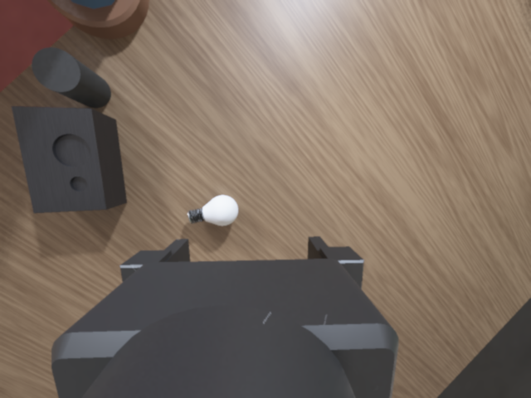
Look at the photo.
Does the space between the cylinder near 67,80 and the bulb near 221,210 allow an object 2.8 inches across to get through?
yep
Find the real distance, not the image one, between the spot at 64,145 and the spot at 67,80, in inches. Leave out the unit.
2.2
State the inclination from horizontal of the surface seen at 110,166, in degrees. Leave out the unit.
90
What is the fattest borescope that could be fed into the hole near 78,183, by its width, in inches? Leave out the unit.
0.5
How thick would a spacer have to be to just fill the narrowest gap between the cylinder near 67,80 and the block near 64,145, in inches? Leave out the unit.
0.4
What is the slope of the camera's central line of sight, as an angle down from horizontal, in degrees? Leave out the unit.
76
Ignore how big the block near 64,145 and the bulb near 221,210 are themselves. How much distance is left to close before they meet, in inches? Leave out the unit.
2.8
